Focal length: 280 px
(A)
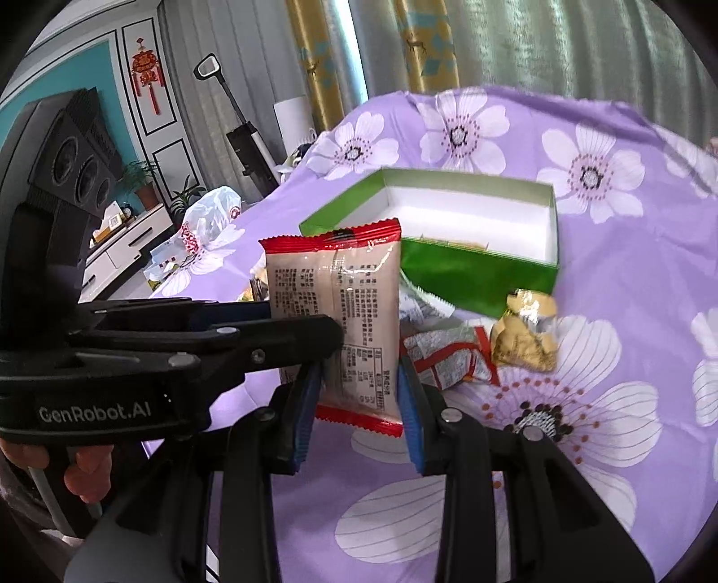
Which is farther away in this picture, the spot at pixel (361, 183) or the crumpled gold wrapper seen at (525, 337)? the spot at pixel (361, 183)
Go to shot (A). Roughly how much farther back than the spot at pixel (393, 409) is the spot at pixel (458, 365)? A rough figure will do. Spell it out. eight centimetres
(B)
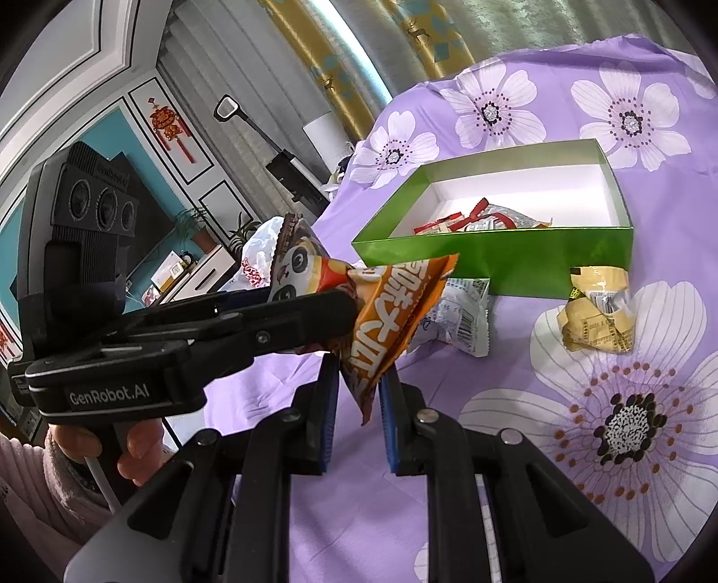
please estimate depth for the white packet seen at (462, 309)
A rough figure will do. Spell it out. twenty centimetres
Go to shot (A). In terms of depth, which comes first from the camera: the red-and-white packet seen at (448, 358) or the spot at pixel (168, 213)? the red-and-white packet seen at (448, 358)
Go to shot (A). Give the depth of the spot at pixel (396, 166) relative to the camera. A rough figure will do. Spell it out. sixty-five centimetres
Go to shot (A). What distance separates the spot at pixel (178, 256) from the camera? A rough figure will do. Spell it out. eighty-two centimetres
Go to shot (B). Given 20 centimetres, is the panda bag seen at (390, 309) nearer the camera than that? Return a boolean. true
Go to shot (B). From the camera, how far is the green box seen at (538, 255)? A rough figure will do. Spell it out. eighteen centimetres
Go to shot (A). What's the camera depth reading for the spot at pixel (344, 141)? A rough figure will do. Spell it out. seventy centimetres
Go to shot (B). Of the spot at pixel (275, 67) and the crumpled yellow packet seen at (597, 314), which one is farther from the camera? the spot at pixel (275, 67)
